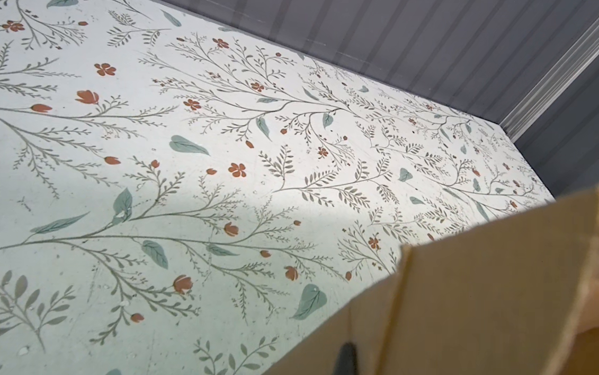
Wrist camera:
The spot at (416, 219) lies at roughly 39.4 centimeters from the camera.
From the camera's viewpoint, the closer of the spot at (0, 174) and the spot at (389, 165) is the spot at (0, 174).
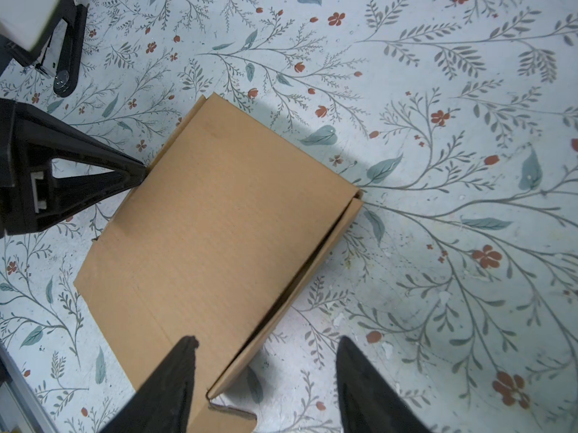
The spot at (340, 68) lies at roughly 24.0 centimeters from the camera.
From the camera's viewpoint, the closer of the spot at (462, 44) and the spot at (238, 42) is the spot at (462, 44).
